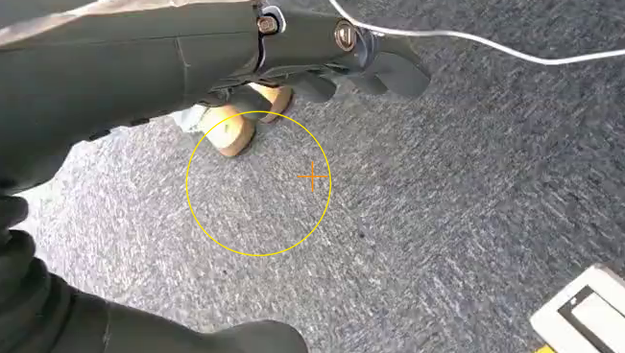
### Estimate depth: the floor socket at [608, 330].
~484 mm

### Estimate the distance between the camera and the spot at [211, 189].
~956 mm

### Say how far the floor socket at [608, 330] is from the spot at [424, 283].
~231 mm

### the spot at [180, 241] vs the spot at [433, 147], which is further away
The spot at [180, 241]

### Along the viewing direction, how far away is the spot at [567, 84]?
~631 mm

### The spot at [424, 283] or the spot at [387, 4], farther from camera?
The spot at [387, 4]

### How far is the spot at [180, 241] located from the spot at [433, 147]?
~594 mm

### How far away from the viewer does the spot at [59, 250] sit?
~1194 mm

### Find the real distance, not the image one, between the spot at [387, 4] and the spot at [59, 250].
~1125 mm

